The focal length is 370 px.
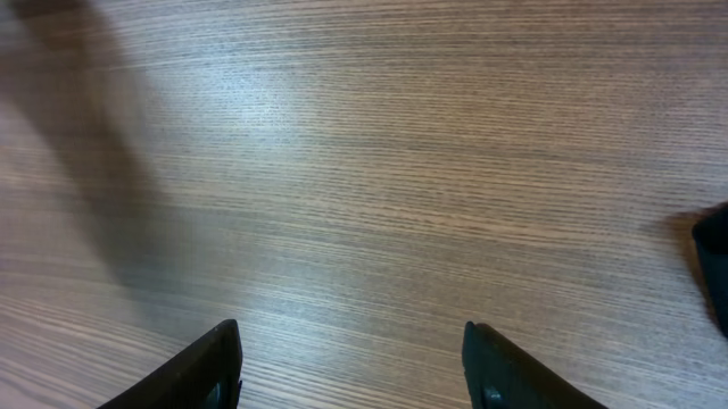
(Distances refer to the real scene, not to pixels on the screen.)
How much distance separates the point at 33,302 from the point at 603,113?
1.665 ft

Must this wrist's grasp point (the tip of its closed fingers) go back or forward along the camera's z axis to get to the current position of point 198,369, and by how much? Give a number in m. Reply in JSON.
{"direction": "back", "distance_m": 0.026}

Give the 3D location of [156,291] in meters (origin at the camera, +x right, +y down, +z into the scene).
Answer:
(-0.175, 0.076, 0.314)

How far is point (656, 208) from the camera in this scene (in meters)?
0.199

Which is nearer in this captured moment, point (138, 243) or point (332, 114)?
point (332, 114)

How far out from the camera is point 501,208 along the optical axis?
22.2 cm

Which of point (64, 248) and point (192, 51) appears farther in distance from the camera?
point (64, 248)

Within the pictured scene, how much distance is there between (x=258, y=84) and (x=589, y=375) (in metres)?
0.283

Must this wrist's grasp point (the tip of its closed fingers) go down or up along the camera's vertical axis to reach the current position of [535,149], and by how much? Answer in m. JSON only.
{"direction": "up", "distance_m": 0.066}

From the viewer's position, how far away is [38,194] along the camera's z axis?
33.0 centimetres

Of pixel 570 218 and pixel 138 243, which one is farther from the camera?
pixel 138 243

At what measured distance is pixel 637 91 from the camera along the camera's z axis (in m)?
0.191

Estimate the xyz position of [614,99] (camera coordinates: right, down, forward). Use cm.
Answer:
(13.5, -5.5, 19.4)

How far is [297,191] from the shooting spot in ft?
0.844

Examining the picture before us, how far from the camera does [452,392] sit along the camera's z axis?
25.6cm

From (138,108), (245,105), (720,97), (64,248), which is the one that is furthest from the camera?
(64,248)

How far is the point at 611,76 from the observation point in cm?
19.3

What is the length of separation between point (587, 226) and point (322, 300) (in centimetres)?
17.8

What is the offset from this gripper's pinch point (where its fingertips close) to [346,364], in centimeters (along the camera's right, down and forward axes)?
(-1.0, 8.6, 18.0)

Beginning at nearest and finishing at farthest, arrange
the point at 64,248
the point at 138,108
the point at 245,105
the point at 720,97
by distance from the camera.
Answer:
the point at 720,97 → the point at 245,105 → the point at 138,108 → the point at 64,248

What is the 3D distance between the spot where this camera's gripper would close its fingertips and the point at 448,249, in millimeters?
152

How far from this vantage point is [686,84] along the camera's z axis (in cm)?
18.5

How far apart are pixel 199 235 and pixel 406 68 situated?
0.199 m

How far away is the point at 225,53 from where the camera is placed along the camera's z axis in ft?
0.824

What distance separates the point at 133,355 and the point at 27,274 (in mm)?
136

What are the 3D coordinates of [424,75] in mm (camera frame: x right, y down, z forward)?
(38, -76, 219)

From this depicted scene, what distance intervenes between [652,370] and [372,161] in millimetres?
209
